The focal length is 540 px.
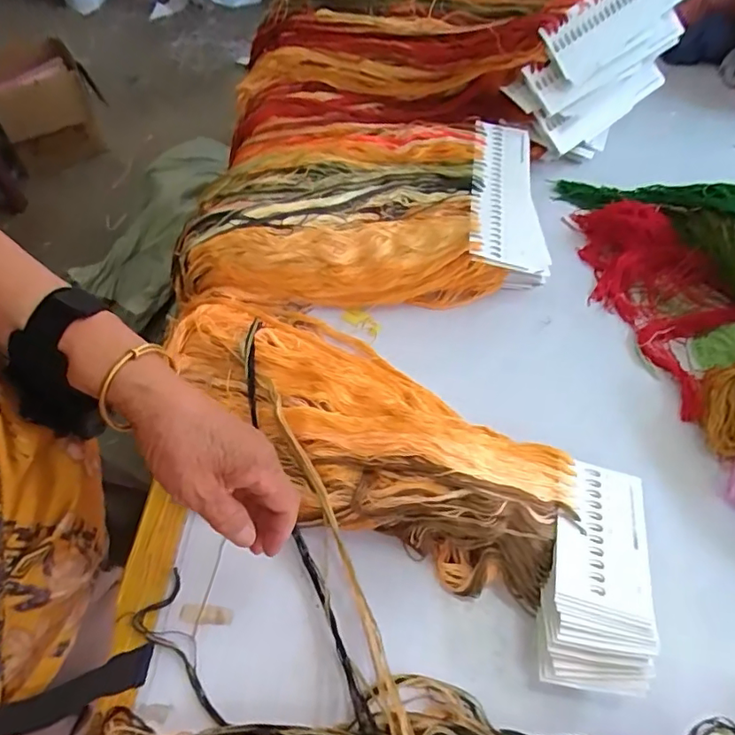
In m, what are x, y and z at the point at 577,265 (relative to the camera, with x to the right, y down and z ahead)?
(0.277, -0.135, 0.734)

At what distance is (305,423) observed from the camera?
0.524 meters

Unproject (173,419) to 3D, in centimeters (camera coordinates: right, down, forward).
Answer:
(-11.0, 2.9, 30.2)

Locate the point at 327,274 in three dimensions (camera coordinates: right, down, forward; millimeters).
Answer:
(-51, -116, 670)

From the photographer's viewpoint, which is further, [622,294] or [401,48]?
[401,48]

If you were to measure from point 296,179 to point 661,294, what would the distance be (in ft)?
1.601

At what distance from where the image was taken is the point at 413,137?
2.565 feet

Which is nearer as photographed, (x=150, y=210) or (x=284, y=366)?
(x=284, y=366)

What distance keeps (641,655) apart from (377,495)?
0.778 ft

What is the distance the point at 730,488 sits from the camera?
1.825 feet

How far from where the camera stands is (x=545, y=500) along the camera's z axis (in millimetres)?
484

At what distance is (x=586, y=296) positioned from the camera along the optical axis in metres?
0.690

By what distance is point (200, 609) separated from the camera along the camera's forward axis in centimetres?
48.1

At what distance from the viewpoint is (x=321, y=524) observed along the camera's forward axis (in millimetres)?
509

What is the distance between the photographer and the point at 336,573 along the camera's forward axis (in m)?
0.496

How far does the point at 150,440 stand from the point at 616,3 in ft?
2.821

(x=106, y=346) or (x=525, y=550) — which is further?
(x=525, y=550)

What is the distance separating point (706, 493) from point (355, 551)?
35.9cm

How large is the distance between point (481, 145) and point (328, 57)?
0.968 feet

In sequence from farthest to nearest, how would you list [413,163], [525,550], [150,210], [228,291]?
[150,210]
[413,163]
[228,291]
[525,550]

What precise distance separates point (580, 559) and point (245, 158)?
0.687 meters

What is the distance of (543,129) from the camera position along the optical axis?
2.648 ft

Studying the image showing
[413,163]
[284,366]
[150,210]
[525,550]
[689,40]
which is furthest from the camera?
[150,210]
